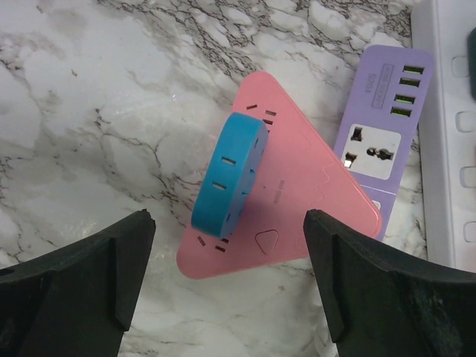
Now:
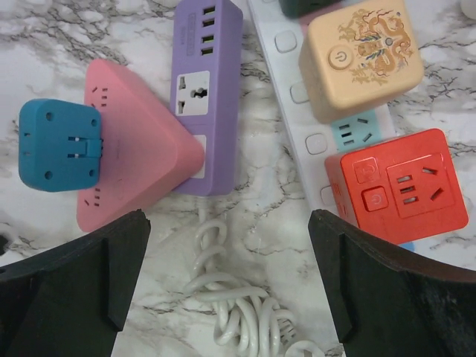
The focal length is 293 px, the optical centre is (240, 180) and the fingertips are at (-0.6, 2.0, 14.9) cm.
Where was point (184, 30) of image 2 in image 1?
[373, 78]
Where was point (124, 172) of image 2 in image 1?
[283, 222]
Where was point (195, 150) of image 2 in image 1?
[377, 219]
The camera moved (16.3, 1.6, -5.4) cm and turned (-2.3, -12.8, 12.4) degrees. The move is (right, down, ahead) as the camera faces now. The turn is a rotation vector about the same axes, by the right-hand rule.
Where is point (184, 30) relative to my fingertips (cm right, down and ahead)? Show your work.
Same point in image 1: (373, 78)
Lens distortion: small
Corrected for the turn = (373, 78) rotated by (2.3, 12.8, -12.4) degrees = (433, 12)
Parallax in x = 433 - 184 = 249 px
Pixels from centre = 433 - 240 = 193 px
Depth = (focal length × move right - pixels from centre × move ahead) / parallax = (293 × 16.3 - 193 × (-5.4)) / 249 = (4775.9 - (-1042.2)) / 249 = 5818.1 / 249 = 23.4 cm
Right of the camera = (x - centre x) × depth / focal length = (184 - 240) × 23.4 / 293 = -4.5 cm
Down from the camera = (y - centre y) × depth / focal length = (30 - 180) × 23.4 / 293 = -12.0 cm
Offset = (right, down, depth) - fingertips = (-4.5, -12.0, 23.4) - (-0.6, 2.0, 14.9) = (-3.9, -14.0, 8.5) cm
Would the fingertips close on that exact spot? no
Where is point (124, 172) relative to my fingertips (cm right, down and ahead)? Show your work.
Same point in image 1: (283, 222)
Lens distortion: small
Corrected for the turn = (283, 222) rotated by (2.3, 12.8, -12.4) degrees = (360, 194)
Parallax in x = 360 - 124 = 236 px
Pixels from centre = 360 - 240 = 120 px
Depth = (focal length × move right - pixels from centre × move ahead) / parallax = (293 × 16.3 - 120 × (-5.4)) / 236 = (4775.9 - (-648)) / 236 = 5423.9 / 236 = 23.0 cm
Right of the camera = (x - centre x) × depth / focal length = (124 - 240) × 23.0 / 293 = -9.1 cm
Down from the camera = (y - centre y) × depth / focal length = (172 - 180) × 23.0 / 293 = -0.6 cm
Offset = (right, down, depth) - fingertips = (-9.1, -0.6, 23.0) - (-0.6, 2.0, 14.9) = (-8.5, -2.6, 8.1) cm
Would the fingertips close on that exact spot? no
